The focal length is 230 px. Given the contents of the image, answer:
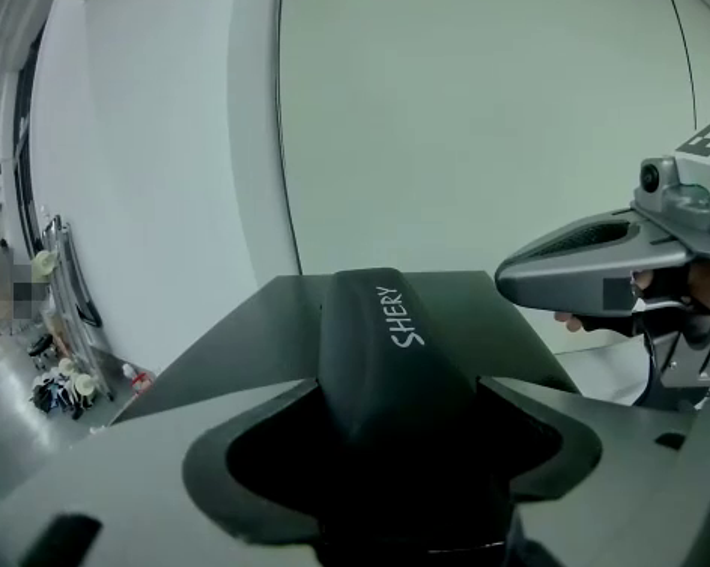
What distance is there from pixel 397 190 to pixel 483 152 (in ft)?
0.942

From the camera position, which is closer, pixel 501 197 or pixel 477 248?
pixel 501 197

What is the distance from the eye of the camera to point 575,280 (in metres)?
0.082

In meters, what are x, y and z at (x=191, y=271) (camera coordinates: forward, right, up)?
(0.683, -0.532, 0.033)

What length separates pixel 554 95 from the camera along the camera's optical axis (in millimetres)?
394

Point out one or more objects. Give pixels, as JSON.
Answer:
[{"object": "small black table", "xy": [224, 337]}]

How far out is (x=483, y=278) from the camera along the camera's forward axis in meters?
0.323

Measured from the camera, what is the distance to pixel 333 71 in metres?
0.533

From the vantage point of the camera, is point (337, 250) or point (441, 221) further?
point (337, 250)

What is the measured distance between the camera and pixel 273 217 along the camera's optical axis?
669 mm

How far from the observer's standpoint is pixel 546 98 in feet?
1.336

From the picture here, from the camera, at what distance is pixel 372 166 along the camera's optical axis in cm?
63.1

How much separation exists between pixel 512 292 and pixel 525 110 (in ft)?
2.415

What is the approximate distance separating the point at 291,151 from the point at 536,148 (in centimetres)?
77.4

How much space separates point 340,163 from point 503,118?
1.691 ft

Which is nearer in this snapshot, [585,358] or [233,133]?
[233,133]

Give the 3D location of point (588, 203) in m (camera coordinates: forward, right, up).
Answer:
(0.495, 0.784, 0.269)

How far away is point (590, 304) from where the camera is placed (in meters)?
0.078
